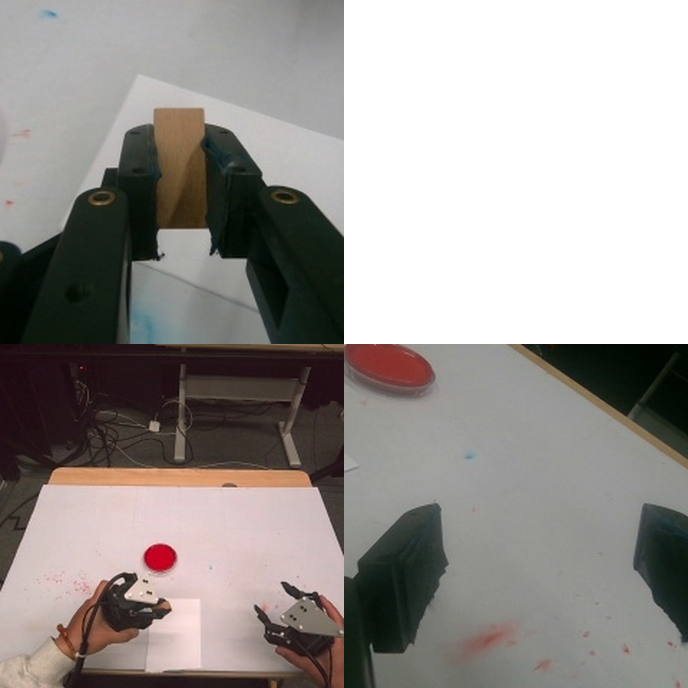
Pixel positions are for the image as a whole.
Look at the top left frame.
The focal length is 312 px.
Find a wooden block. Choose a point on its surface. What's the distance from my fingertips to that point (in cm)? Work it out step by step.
Where the fingertips would meet: at (174, 158), depth ≈ 10.8 cm
Wooden block: at (182, 168), depth ≈ 10.0 cm
Forward = object depth - fingertip depth = 10.0 - 10.8 = -0.8 cm
Right of the fingertips ≈ 0.2 cm
Down from the fingertips ≈ 0.3 cm
Distance = sqrt(forward^2 + right^2 + down^2) = sqrt((-0.8)^2 + 0.2^2 + 0.3^2) = 0.9 cm
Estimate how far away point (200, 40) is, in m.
0.208
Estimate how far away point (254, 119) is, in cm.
18.6
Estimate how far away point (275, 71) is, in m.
0.198
